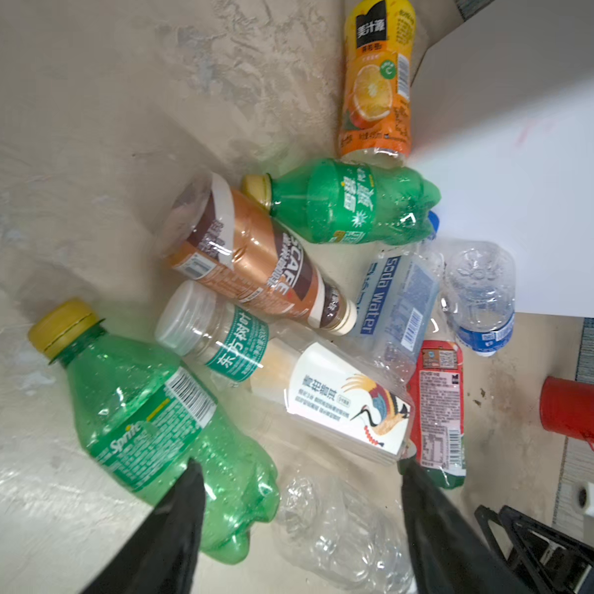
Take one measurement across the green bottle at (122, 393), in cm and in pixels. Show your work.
True size ≈ 14.7 cm
Edges: (46, 315), (250, 525)
Size in pixels = √((250 − 46)² + (525 − 315)²) = 293 px
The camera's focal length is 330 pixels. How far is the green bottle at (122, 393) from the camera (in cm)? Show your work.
Distance = focal length × true size ÷ size in pixels = 330 × 14.7 ÷ 293 = 16.6 cm
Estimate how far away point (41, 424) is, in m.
0.184
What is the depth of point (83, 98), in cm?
19.8
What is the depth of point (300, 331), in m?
0.223
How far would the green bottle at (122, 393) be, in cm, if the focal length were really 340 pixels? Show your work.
Distance = focal length × true size ÷ size in pixels = 340 × 14.7 ÷ 293 = 17.1 cm
